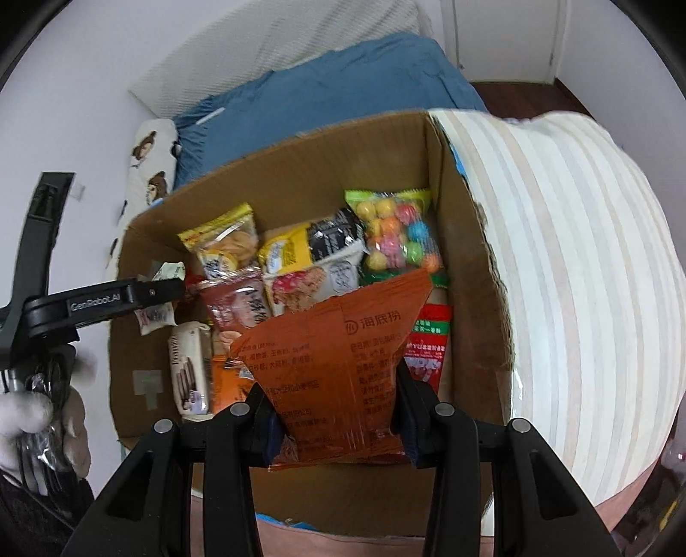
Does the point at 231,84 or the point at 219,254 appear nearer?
the point at 219,254

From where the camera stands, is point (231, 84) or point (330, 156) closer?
point (330, 156)

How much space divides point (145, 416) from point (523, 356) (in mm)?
401

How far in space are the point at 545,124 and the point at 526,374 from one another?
11.49 inches

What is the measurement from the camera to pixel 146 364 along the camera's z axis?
240mm

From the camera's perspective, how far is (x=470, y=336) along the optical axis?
0.165 meters

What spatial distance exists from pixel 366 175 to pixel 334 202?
4.8cm

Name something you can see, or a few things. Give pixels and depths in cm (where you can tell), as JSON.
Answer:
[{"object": "white biscuit pack", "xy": [189, 369], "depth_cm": 25.2}, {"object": "orange-brown packet", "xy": [339, 364], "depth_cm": 8.5}, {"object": "cream striped quilt", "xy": [579, 279]}]

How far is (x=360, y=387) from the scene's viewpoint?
0.282 ft

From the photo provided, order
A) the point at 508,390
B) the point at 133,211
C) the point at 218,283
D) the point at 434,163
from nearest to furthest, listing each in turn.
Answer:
1. the point at 508,390
2. the point at 434,163
3. the point at 218,283
4. the point at 133,211

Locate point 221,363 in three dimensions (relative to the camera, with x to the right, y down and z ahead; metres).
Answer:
(-0.140, 0.082, 0.255)

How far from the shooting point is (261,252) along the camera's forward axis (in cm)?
26.4

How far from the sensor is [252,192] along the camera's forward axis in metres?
0.222

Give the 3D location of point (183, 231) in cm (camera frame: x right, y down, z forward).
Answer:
(-19.5, -6.7, 26.2)

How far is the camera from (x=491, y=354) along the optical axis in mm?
126

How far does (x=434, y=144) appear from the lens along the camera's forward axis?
15.7 centimetres

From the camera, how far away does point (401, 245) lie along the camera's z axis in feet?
0.692

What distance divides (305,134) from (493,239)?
6.95 inches
